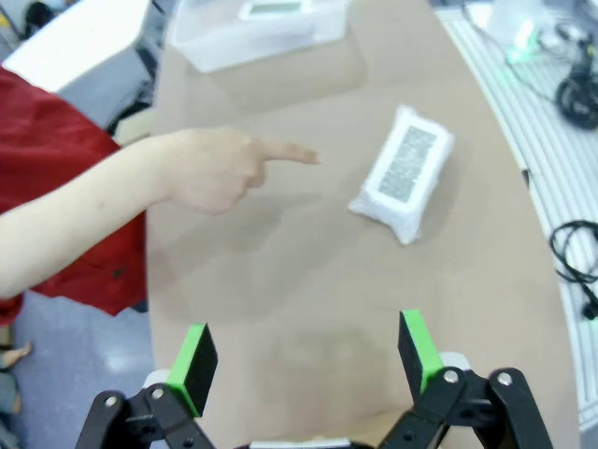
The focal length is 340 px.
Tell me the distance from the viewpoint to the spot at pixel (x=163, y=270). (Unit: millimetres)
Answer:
488 mm
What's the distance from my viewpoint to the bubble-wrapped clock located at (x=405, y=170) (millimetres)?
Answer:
411 mm
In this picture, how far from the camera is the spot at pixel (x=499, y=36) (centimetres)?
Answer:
65.6 cm
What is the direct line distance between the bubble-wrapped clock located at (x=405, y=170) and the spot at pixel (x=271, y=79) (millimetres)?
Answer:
312 mm
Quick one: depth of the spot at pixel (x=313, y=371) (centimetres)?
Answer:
41.0 cm
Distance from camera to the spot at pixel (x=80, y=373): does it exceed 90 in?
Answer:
no
